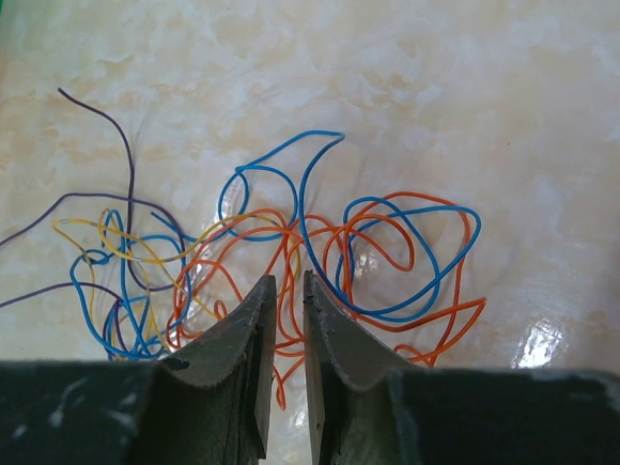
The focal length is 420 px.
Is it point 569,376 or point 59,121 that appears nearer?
point 569,376

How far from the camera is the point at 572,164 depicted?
186 millimetres

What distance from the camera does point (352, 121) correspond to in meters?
0.215

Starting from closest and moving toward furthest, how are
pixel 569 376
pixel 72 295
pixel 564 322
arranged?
pixel 569 376 → pixel 564 322 → pixel 72 295

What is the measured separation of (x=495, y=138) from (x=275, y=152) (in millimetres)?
109

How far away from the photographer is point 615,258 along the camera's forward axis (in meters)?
0.178

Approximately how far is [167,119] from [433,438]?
0.814ft

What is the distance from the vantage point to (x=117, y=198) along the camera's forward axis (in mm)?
250

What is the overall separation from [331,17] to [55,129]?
7.55 inches

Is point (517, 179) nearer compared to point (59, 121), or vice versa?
point (517, 179)

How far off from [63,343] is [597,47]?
32.4cm

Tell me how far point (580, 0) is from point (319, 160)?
5.51 inches

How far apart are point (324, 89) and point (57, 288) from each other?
203 mm

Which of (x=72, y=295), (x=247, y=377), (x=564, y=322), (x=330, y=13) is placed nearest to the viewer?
(x=247, y=377)

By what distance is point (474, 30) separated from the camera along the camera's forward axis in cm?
20.2

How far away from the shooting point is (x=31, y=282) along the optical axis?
26.3 centimetres

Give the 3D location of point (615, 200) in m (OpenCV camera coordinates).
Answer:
(0.131, -0.014, 0.180)

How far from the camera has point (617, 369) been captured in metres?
0.175

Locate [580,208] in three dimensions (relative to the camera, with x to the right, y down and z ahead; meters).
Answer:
(0.118, -0.010, 0.183)

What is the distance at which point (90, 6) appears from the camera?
0.270 metres

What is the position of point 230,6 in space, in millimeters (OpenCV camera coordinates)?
(-47, -132, 241)

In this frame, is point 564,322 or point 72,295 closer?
point 564,322

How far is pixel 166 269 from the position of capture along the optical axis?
237 mm
